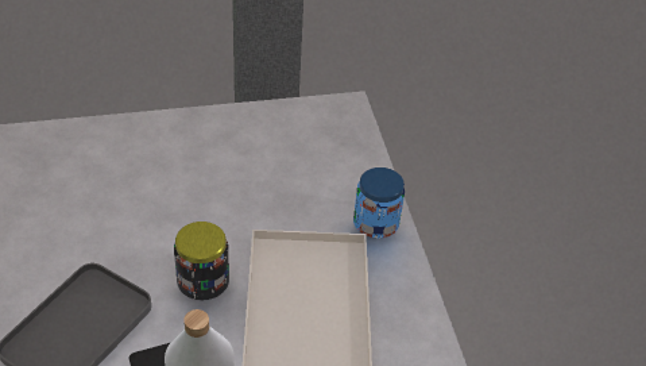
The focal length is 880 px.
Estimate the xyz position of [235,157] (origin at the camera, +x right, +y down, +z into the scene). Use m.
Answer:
(-0.171, -0.050, 1.710)

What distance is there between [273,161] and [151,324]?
44.2 centimetres

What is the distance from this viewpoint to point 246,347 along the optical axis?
138.2 cm

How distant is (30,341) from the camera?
4.490 ft

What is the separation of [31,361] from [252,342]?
13.77 inches

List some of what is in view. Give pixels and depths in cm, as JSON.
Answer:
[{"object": "jar", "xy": [379, 203], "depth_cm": 151.5}, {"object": "tray", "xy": [308, 312], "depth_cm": 144.5}]

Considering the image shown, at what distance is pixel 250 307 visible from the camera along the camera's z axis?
1445 millimetres

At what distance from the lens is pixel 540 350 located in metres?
2.58

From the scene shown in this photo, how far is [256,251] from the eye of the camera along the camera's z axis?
1.53 meters

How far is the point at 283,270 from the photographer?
1.51m

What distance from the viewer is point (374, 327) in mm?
1436

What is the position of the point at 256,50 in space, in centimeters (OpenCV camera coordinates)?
(-21.8, -43.5, 290.9)

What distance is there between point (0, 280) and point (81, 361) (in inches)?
9.15

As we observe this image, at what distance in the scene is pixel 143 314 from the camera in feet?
4.63
